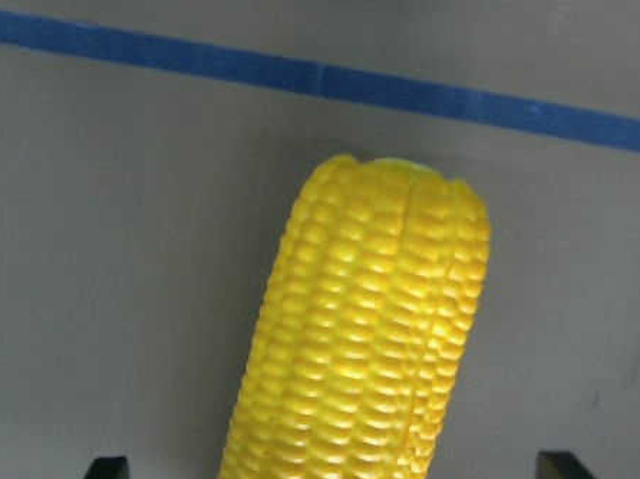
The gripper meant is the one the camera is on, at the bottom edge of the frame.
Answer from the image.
the move, not forward, that aims the claw at the corn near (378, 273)?
[A] right: 0 in and up: 2 in
[B] right: 0 in and down: 2 in
A
